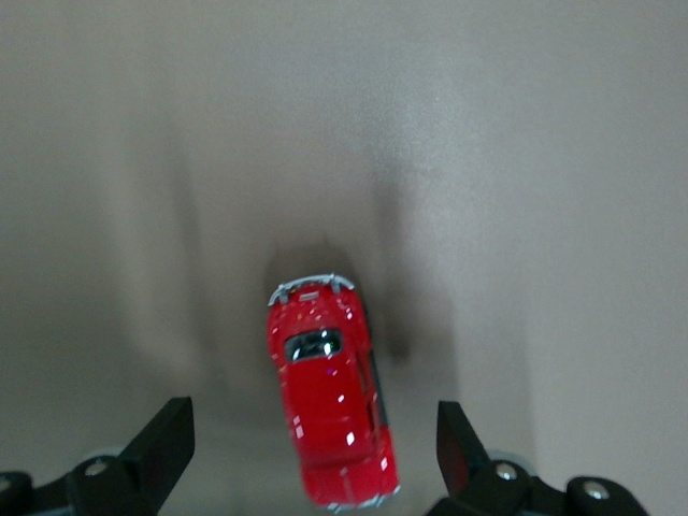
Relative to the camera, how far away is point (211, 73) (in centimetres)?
18.2

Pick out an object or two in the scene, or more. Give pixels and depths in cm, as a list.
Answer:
- red beetle toy (329, 404): 16.3 cm

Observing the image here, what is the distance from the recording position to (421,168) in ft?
0.612

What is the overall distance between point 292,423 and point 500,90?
0.166 metres

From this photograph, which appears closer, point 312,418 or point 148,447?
point 148,447

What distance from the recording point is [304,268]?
7.69 inches

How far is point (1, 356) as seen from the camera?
206mm

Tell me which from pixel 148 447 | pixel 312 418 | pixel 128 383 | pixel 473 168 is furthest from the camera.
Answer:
pixel 128 383

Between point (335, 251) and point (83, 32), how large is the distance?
0.147 m

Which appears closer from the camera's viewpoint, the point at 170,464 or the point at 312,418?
the point at 170,464

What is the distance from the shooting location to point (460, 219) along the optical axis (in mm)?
190

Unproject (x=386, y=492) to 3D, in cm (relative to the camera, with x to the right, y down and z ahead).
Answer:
(1.8, 10.3, 18.2)

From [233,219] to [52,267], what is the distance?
0.092 meters

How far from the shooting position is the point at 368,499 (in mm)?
178

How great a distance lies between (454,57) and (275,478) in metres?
0.220

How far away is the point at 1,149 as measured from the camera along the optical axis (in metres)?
0.190

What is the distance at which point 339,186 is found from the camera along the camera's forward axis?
189 millimetres

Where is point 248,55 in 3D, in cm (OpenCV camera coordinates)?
(-4.3, -8.9, 18.1)
